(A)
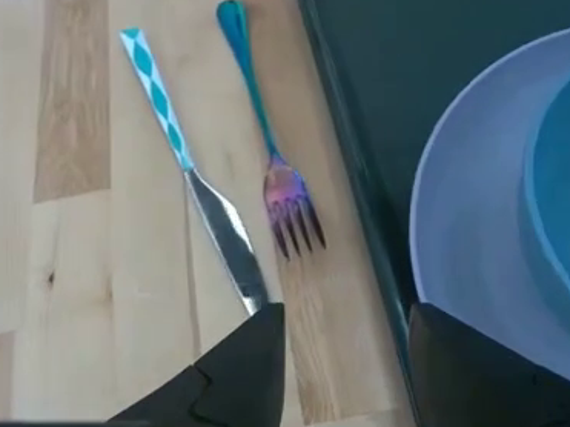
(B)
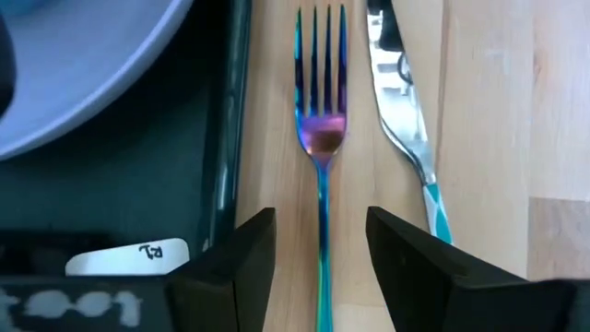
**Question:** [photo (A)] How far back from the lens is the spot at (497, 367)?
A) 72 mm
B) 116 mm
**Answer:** A

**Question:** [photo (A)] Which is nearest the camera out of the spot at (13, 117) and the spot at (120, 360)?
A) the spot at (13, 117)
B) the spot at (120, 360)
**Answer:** B

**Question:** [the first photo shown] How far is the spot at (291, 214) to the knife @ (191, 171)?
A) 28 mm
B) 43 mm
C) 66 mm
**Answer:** C

